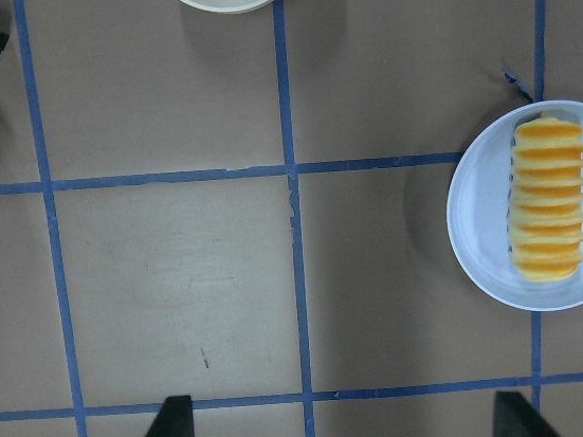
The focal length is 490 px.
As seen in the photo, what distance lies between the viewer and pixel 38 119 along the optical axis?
0.48 metres

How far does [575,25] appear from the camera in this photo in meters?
0.46

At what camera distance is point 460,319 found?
500 millimetres

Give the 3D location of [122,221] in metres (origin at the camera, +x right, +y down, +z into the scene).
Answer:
(-0.168, 0.003, 0.490)

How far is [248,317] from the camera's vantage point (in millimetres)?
502

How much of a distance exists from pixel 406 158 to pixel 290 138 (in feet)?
0.38

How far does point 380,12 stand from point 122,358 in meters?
0.43

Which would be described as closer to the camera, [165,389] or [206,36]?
[206,36]

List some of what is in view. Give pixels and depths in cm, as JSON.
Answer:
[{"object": "plate", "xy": [479, 215], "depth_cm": 48.3}, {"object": "bread", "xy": [548, 215], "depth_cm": 44.0}]

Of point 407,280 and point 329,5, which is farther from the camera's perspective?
point 407,280

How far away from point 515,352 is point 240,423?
298 mm

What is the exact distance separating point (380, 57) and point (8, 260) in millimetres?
417

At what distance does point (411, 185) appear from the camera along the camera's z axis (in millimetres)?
482

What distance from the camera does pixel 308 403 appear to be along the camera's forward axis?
0.51 meters

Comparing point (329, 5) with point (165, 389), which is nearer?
point (329, 5)

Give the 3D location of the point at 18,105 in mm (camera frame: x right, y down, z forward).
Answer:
(-261, -108, 475)

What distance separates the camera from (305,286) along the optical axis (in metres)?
0.50

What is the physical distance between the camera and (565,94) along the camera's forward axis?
0.47 meters
